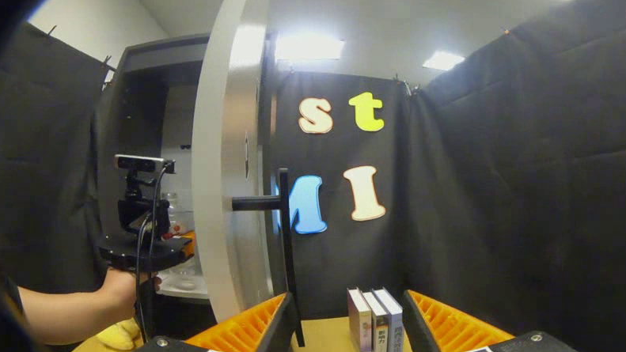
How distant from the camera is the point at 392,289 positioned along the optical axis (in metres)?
1.01

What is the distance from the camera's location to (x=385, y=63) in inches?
64.82

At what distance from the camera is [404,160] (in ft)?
4.08

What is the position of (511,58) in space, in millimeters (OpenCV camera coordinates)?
(770, -555, 670)

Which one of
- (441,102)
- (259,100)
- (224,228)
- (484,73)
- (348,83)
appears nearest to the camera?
(224,228)

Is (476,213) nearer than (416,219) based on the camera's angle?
Yes

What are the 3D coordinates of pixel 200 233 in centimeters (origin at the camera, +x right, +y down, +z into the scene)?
(-5.3, 3.0, 10.7)

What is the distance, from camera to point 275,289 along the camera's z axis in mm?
455

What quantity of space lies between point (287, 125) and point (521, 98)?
1065 mm

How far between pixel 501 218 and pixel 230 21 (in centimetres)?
97.8

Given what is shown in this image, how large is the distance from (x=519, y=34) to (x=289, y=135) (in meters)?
1.22

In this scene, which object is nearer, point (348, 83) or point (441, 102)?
point (441, 102)

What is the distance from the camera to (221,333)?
0.288ft

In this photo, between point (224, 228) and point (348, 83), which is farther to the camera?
point (348, 83)

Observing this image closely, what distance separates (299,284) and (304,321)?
214mm

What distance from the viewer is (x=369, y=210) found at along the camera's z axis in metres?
1.13

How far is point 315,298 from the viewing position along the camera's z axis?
3.130ft

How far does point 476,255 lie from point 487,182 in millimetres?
331

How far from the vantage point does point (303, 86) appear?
1386 mm

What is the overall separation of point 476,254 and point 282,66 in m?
1.55

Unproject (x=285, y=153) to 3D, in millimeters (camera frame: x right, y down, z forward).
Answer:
(-132, -122, 1182)

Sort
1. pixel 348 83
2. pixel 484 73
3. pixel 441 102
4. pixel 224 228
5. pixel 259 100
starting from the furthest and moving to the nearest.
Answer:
pixel 348 83 → pixel 441 102 → pixel 484 73 → pixel 259 100 → pixel 224 228

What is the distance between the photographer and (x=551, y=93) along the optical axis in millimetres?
510
